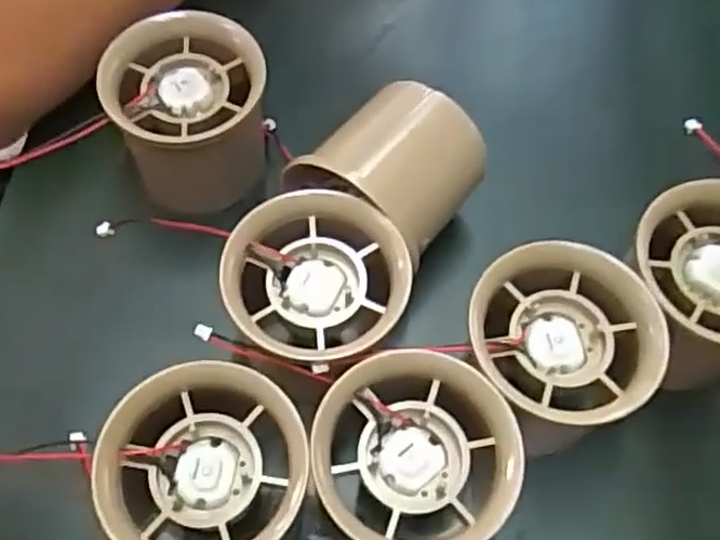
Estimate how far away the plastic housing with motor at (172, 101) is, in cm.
26.7
